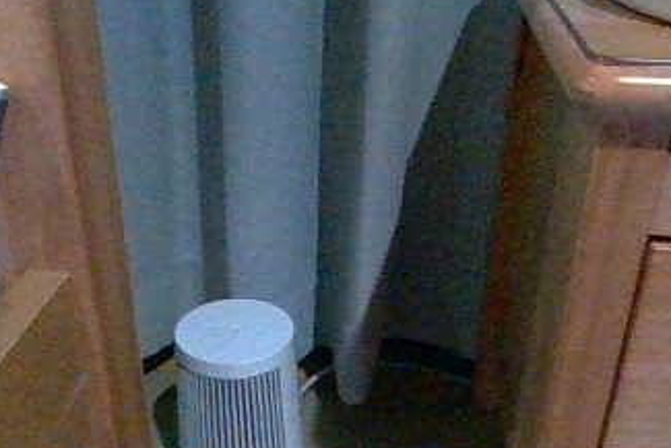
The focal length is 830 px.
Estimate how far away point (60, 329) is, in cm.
39.8
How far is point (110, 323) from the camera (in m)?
0.452
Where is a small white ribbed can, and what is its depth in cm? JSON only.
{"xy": [238, 387], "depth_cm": 75.6}
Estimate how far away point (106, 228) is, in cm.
43.3
